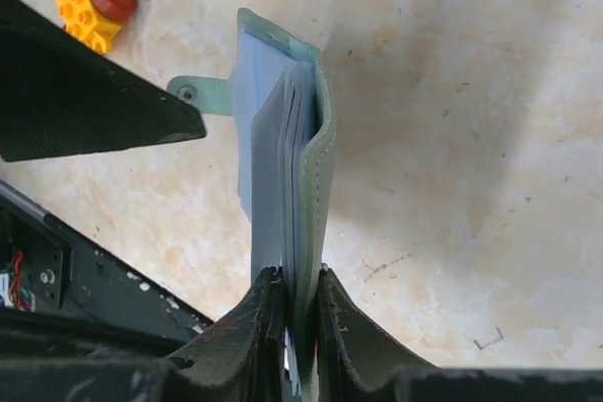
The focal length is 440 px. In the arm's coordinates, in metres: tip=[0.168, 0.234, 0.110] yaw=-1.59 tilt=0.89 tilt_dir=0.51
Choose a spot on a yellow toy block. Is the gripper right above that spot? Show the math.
Yellow toy block: at (89, 4)
Spot straight below the gripper: (401, 234)
Error right in the picture ≈ -0.207 m
Error up in the picture ≈ 0.140 m
Picture right, in the arm's axes = (cos(yaw), sin(yaw)) = (cos(-1.59), sin(-1.59)) = (-0.019, -1.000)
Picture up, in the arm's axes = (-sin(yaw), cos(yaw)) = (1.000, -0.019)
Move = error right × picture right + error up × picture up = -0.207 × (-0.019, -1.000) + 0.140 × (1.000, -0.019) = (0.144, 0.204) m
New position = tip + move = (0.168, 0.234) + (0.144, 0.204) = (0.312, 0.438) m
Length of the move = √(0.144² + 0.204²) = 0.250 m
Lined up (within 0.02 m)? 0.250 ≥ 0.02, so no
